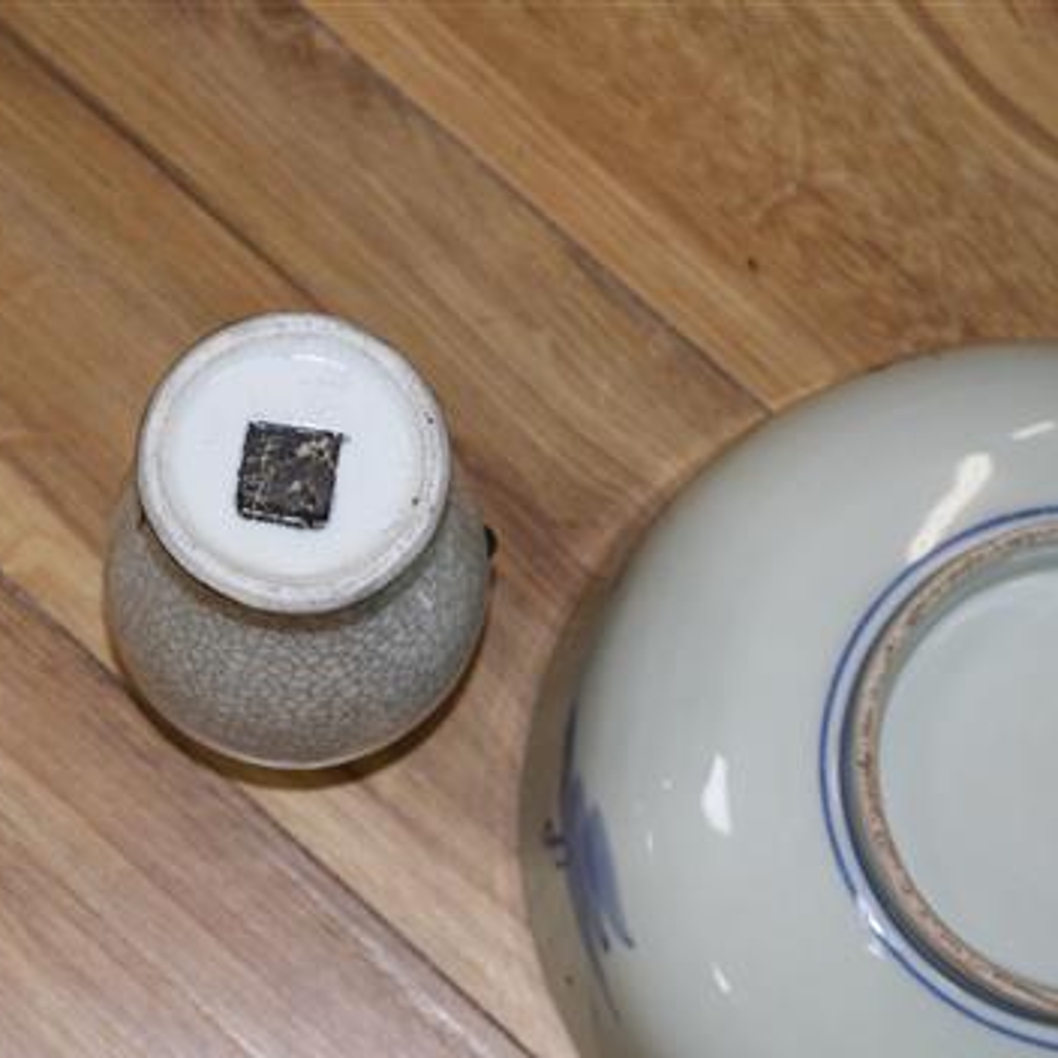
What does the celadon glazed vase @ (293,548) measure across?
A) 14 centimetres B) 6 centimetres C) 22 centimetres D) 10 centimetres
D
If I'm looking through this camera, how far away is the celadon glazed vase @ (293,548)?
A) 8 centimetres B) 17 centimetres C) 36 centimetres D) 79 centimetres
D
